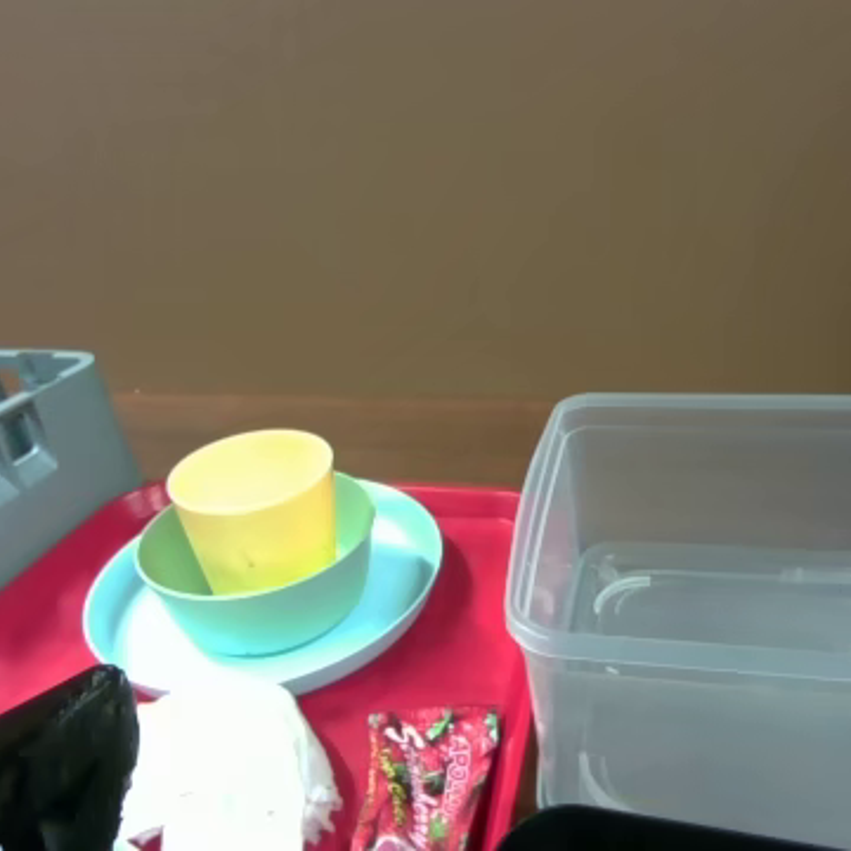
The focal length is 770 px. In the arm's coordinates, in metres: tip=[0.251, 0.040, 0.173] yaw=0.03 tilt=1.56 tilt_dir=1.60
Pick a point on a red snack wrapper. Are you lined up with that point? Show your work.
Red snack wrapper: pixel (433, 745)
Spot straight below the gripper: below the image
Offset right in the image ≈ -0.038 m
Offset up in the image ≈ 0.151 m
Image right, in the arm's axes = (cos(yaw), sin(yaw)) = (cos(0.03), sin(0.03)) = (1.000, 0.030)
Image up, in the arm's axes = (-sin(yaw), cos(yaw)) = (-0.030, 1.000)
Move = offset right × image right + offset up × image up = -0.038 × (1.000, 0.030) + 0.151 × (-0.030, 1.000) = (-0.043, 0.150) m
New position = tip + move = (0.251, 0.040) + (-0.043, 0.150) = (0.208, 0.190) m
Length of the move = √((-0.043)² + 0.150²) = 0.156 m
Lined up (within 0.02 m)? 0.156 ≥ 0.02, so no
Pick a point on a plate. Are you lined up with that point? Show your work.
Plate: pixel (135, 639)
Spot straight below the gripper: below the image
Offset right in the image ≈ -0.195 m
Offset up in the image ≈ 0.226 m
Image right, in the arm's axes = (cos(yaw), sin(yaw)) = (cos(0.03), sin(0.03)) = (1.000, 0.030)
Image up, in the arm's axes = (-sin(yaw), cos(yaw)) = (-0.030, 1.000)
Move = offset right × image right + offset up × image up = -0.195 × (1.000, 0.030) + 0.226 × (-0.030, 1.000) = (-0.202, 0.220) m
New position = tip + move = (0.251, 0.040) + (-0.202, 0.220) = (0.049, 0.260) m
Length of the move = √((-0.202)² + 0.220²) = 0.299 m
Lined up (within 0.02 m)? 0.299 ≥ 0.02, so no
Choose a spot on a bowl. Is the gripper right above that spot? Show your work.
Bowl: pixel (265, 622)
Spot straight below the gripper: below the image
Offset right in the image ≈ -0.116 m
Offset up in the image ≈ 0.200 m
Image right, in the arm's axes = (cos(yaw), sin(yaw)) = (cos(0.03), sin(0.03)) = (1.000, 0.030)
Image up, in the arm's axes = (-sin(yaw), cos(yaw)) = (-0.030, 1.000)
Move = offset right × image right + offset up × image up = -0.116 × (1.000, 0.030) + 0.200 × (-0.030, 1.000) = (-0.122, 0.197) m
New position = tip + move = (0.251, 0.040) + (-0.122, 0.197) = (0.129, 0.237) m
Length of the move = √((-0.122)² + 0.197²) = 0.232 m
Lined up (within 0.02 m)? 0.232 ≥ 0.02, so no
